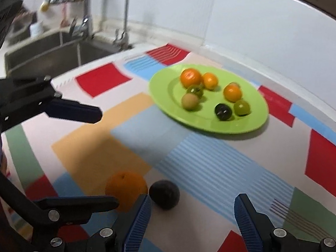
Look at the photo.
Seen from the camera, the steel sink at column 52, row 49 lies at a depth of 18 inches.
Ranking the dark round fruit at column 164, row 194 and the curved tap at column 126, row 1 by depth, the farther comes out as the curved tap.
